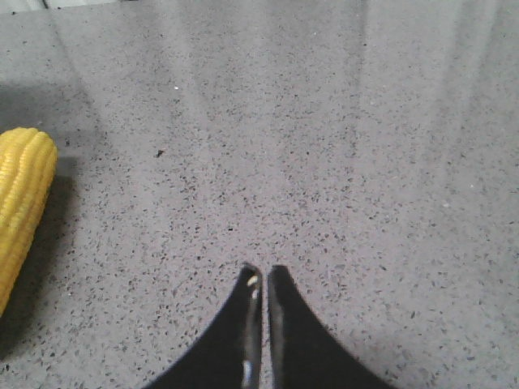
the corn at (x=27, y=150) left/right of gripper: left
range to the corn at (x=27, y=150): 0.255 metres
